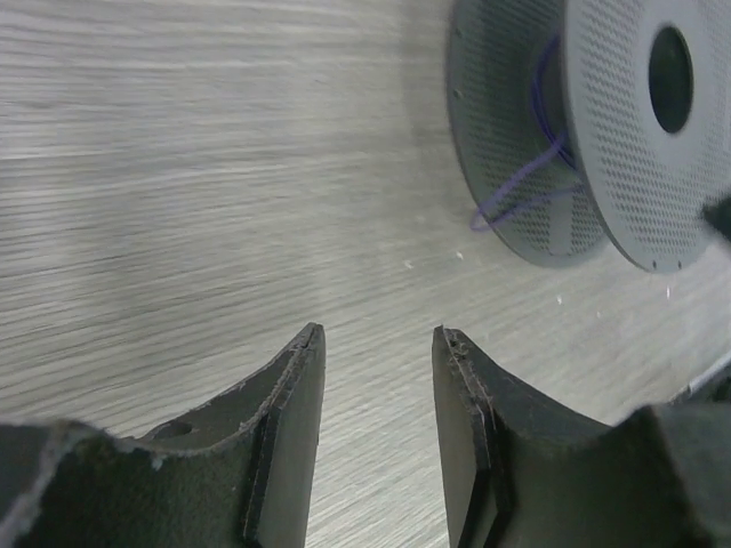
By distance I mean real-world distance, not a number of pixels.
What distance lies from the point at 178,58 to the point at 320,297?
100mm

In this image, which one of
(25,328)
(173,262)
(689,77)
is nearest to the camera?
(25,328)

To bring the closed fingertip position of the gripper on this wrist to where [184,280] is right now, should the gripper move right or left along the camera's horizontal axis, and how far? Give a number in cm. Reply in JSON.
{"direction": "left", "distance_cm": 6.8}

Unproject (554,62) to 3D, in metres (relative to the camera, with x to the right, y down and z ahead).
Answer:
(0.110, -0.123, 0.279)

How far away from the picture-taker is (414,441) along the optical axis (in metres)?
0.239

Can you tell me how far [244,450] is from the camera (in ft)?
0.205

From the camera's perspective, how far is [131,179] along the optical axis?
16.3 cm

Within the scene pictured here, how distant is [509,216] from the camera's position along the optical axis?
267mm

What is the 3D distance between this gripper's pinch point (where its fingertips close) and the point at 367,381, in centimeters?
7.8

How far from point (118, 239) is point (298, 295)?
2.64 inches

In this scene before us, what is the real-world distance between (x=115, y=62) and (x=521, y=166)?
0.201 m

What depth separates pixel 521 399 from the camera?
0.283ft

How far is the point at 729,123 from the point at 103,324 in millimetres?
341

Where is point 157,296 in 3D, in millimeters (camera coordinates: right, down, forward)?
(-69, 7, 169)

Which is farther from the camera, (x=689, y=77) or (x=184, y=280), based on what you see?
(x=689, y=77)

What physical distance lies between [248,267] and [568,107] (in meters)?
0.138

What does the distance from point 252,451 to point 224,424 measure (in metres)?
0.014

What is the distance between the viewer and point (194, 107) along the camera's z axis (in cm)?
17.2

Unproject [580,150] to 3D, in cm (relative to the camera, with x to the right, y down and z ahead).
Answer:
(8.6, -5.0, 19.2)

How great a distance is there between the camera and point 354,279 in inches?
8.42

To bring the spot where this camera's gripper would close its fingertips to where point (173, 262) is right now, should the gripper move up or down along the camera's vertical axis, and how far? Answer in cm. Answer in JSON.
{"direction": "up", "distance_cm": 2.3}

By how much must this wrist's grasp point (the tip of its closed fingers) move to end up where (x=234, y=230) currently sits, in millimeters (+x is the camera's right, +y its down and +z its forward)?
(-53, -35, 34)

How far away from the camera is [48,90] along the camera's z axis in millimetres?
149

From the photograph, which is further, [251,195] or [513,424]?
[251,195]

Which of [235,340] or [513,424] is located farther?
[235,340]

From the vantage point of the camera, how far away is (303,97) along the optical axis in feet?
0.641

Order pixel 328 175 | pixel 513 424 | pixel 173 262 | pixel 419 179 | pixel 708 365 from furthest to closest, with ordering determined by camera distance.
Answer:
pixel 708 365
pixel 419 179
pixel 328 175
pixel 173 262
pixel 513 424
